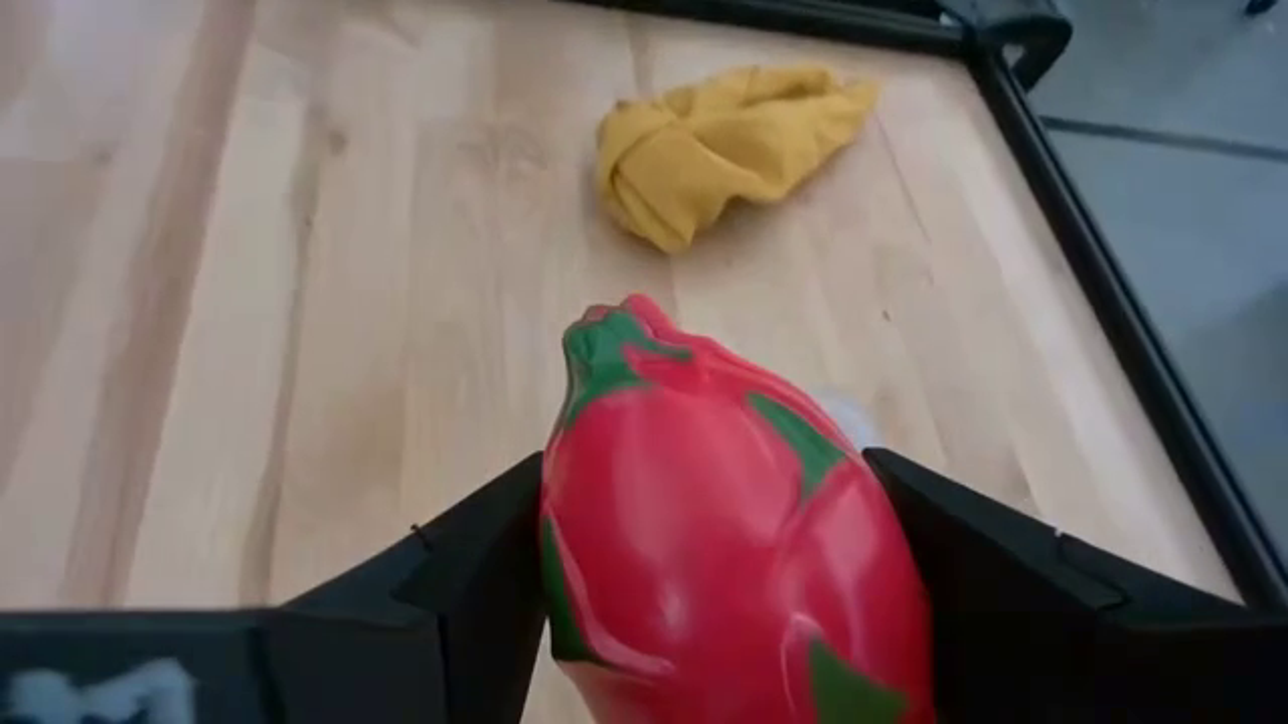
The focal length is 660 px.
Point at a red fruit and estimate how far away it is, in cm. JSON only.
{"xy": [739, 614], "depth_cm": 6.6}
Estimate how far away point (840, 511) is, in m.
0.073
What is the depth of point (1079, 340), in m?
0.428
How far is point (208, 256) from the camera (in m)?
0.306
